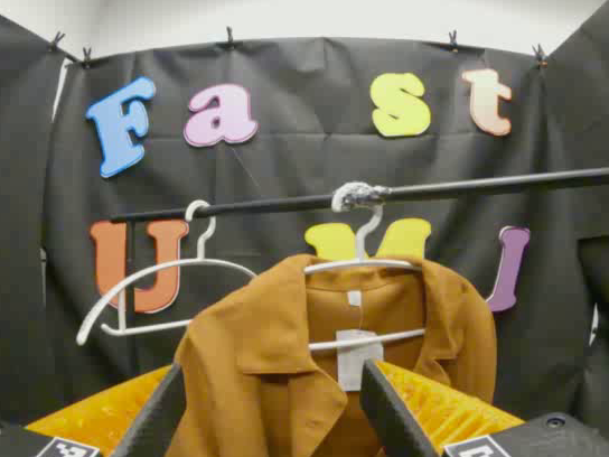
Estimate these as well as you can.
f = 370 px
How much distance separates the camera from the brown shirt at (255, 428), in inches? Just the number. 11.3
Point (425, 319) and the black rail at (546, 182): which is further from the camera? point (425, 319)
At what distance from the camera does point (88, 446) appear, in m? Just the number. 0.068
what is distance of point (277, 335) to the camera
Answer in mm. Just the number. 304
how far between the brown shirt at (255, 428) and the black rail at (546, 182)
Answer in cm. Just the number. 38.0
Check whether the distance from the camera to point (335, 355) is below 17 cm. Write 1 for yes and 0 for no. 0
